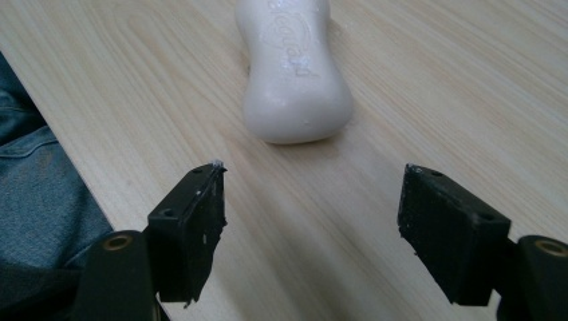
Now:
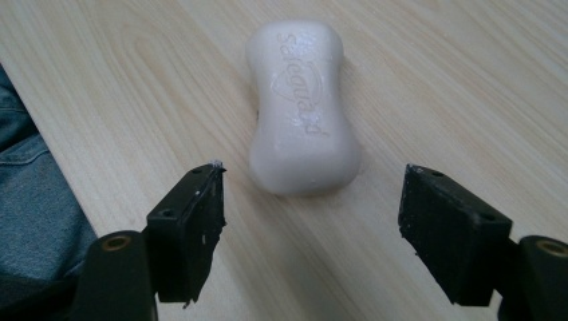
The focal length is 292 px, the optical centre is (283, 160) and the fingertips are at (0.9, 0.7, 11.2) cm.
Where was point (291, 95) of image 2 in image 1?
[280, 43]
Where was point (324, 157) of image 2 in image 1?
[316, 96]
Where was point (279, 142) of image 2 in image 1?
[270, 85]
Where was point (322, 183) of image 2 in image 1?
[315, 124]
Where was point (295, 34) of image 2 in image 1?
out of view
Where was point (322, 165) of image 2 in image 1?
[314, 105]
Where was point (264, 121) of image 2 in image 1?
[255, 70]
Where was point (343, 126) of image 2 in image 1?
[333, 69]
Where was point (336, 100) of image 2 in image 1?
[325, 47]
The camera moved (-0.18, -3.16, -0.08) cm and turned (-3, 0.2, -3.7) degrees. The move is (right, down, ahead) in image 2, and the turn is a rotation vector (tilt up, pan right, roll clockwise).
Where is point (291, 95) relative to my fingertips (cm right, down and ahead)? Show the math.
Same point in image 1: (280, 43)
Lens distortion: small
Without the rotation = (280, 43) rotated by (3, -0.2, 3.7) degrees = (287, 25)
Parallax in y = 25 − 95 = -70 px
Pixels from centre = 25 − 160 = -135 px
Depth = (focal length × move down − pixels from centre × move ahead) / parallax = (292 × (-3.16) − (-135) × (-0.08)) / (-70) = (-922.72 − 10.8) / (-70) = -933.52 / (-70) = 13.3 cm
Right of the camera = (x − centre x) × depth / focal length = (291 − 283) × 13.3 / 292 = 0.4 cm
Down from the camera = (y − centre y) × depth / focal length = (95 − 160) × 13.3 / 292 = -3.0 cm
From the fingertips = (right, down, depth) − fingertips = (0.4, -3.0, 13.3) − (0.9, 0.7, 11.2) = (-0.5, -3.7, 2.1) cm
If I closed now, would that point be between the fingertips? no
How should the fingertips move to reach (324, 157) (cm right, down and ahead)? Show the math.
Same point in image 1: (316, 96)
Lens distortion: small
Without the rotation = (316, 96) rotated by (3, -0.2, 3.7) degrees = (320, 82)
Parallax in y = 82 − 157 = -75 px
Pixels from centre = 82 − 160 = -78 px
Depth = (focal length × move down − pixels from centre × move ahead) / parallax = (292 × (-3.16) − (-78) × (-0.08)) / (-75) = (-922.72 − 6.24) / (-75) = -928.96 / (-75) = 12.4 cm
Right of the camera = (x − centre x) × depth / focal length = (324 − 283) × 12.4 / 292 = 1.7 cm
Down from the camera = (y − centre y) × depth / focal length = (157 − 160) × 12.4 / 292 = -0.1 cm
From the fingertips = (right, down, depth) − fingertips = (1.7, -0.1, 12.4) − (0.9, 0.7, 11.2) = (0.8, -0.8, 1.2) cm
If I closed now, would that point be between the fingertips? maybe
